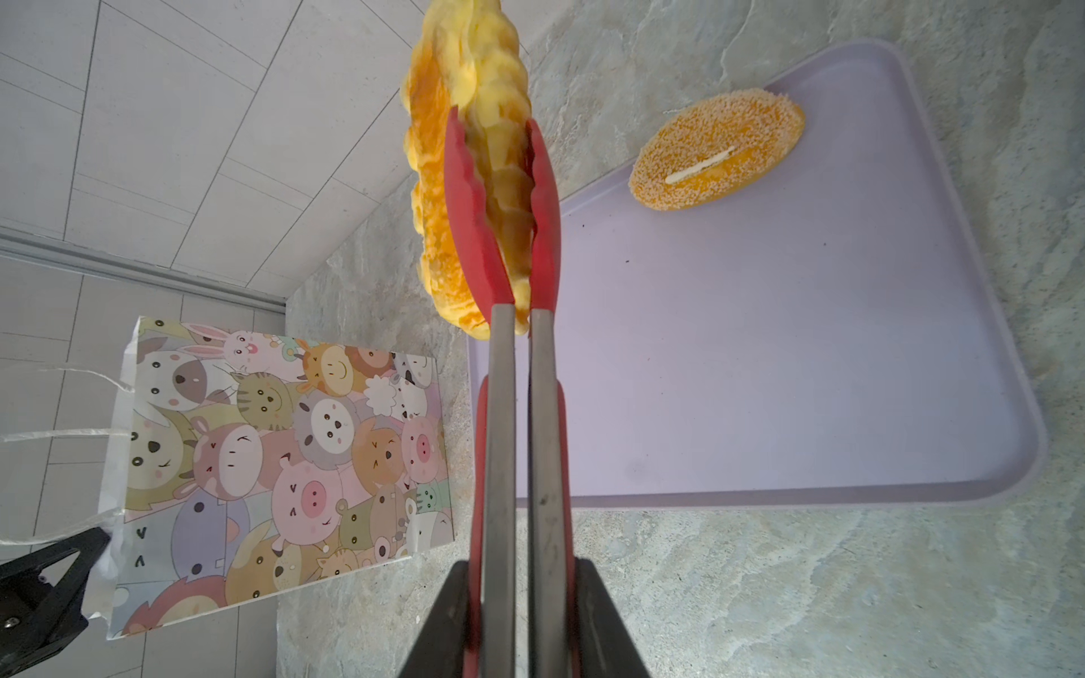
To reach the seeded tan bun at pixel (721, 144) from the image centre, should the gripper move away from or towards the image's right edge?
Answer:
towards
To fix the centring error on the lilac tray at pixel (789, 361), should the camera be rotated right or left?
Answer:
right
